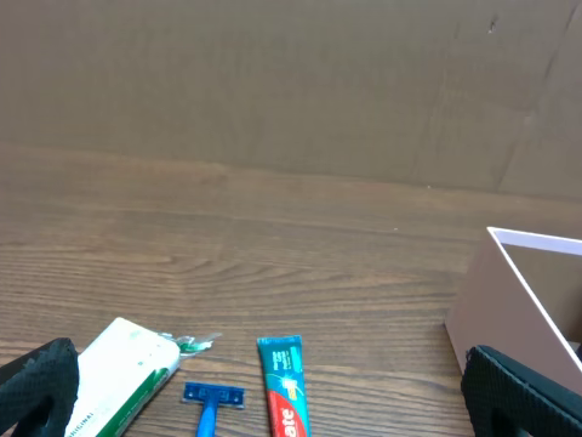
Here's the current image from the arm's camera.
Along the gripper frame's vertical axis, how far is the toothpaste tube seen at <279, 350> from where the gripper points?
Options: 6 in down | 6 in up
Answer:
6 in down
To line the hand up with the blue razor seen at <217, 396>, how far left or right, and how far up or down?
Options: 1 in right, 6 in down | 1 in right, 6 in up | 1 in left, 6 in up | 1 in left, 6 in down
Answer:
1 in left, 6 in down
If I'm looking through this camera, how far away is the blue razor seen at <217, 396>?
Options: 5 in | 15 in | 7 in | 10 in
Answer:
10 in
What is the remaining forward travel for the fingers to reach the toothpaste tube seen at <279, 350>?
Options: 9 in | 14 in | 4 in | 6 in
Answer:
6 in
